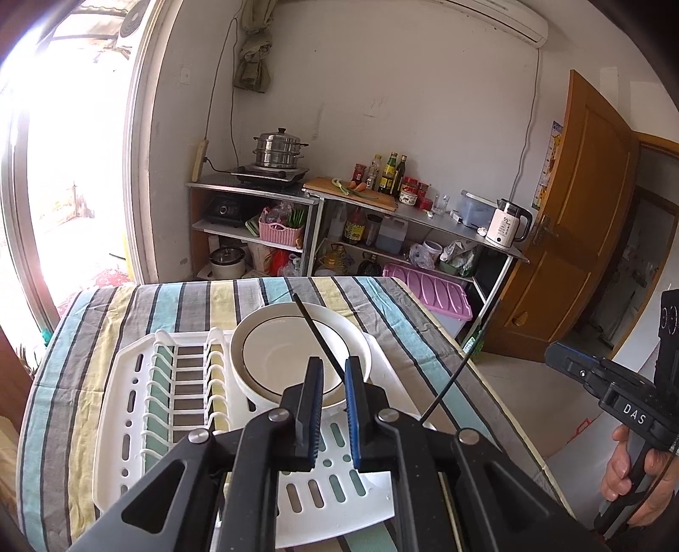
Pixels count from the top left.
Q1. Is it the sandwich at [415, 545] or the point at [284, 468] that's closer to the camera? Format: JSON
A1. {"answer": null}

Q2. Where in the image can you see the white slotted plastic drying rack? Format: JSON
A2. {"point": [127, 408]}

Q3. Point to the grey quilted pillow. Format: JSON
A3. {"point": null}

